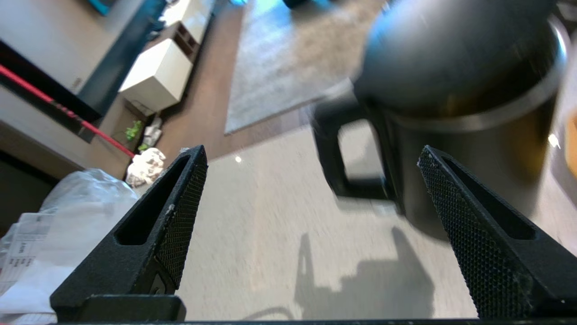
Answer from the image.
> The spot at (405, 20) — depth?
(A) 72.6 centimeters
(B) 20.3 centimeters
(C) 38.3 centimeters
B
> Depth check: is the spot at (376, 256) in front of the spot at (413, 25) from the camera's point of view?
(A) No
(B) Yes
A
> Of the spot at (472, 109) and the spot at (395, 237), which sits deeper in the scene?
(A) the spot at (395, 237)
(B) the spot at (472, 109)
A
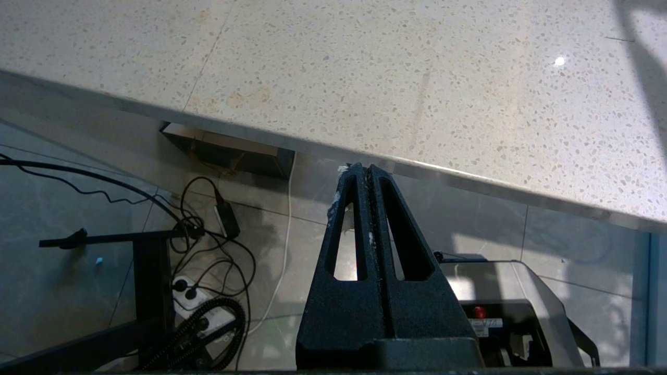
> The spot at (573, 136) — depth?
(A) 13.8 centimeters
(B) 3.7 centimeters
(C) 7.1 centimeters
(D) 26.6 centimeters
D
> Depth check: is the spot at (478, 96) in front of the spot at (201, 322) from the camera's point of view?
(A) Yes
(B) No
A
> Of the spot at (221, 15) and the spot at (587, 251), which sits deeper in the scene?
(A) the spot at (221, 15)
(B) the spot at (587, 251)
B
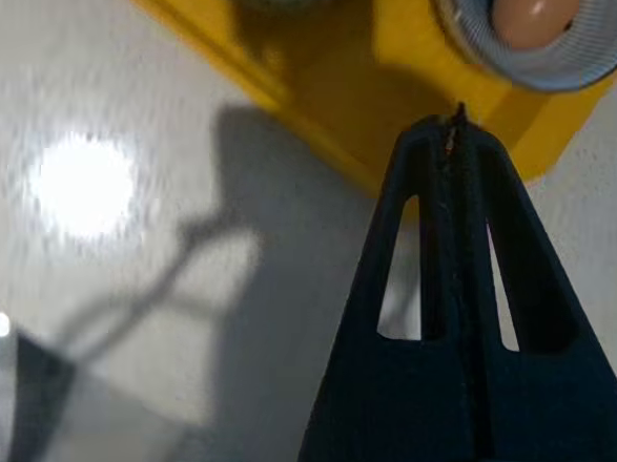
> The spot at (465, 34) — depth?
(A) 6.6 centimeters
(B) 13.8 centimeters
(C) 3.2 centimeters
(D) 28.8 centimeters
D
